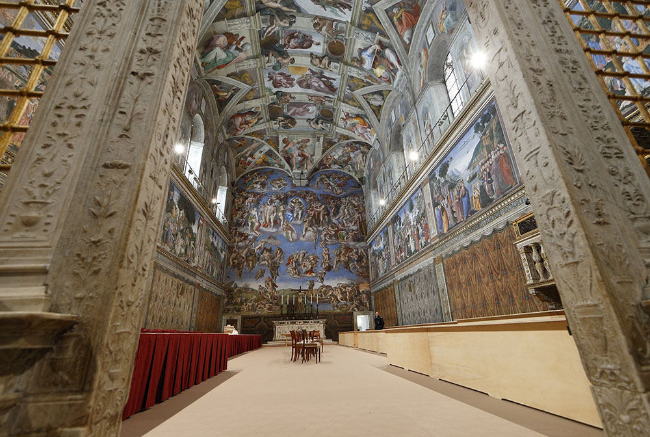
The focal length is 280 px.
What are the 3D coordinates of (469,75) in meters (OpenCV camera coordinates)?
(4.37, -4.33, 8.44)

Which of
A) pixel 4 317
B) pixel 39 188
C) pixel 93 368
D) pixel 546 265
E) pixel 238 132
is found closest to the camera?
pixel 4 317

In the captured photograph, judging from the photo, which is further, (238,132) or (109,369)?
(238,132)

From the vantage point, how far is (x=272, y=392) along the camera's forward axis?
3.78 meters

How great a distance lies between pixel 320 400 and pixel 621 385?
274cm

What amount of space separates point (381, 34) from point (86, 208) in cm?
1417

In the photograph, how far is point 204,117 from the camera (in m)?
14.3

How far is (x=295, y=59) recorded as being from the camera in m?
14.6

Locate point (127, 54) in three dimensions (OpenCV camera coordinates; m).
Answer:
(-1.41, -1.17, 2.00)

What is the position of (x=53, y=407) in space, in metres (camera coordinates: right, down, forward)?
(-1.22, 0.85, 1.25)

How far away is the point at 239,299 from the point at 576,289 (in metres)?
18.2

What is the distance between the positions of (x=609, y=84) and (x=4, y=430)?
781cm

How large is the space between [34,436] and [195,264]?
13.1 metres

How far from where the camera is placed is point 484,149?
754 centimetres

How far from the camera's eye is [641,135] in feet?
12.7

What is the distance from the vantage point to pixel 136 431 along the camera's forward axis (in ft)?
7.89

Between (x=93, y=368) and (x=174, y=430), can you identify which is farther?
(x=174, y=430)

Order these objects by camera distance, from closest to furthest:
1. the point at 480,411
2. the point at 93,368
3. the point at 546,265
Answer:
the point at 93,368 < the point at 480,411 < the point at 546,265

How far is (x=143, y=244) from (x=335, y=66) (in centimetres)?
1542

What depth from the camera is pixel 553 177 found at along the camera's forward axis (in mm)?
1969

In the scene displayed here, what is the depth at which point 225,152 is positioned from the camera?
59.7 feet

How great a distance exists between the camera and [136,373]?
9.52 ft

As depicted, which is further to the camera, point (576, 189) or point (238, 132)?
point (238, 132)
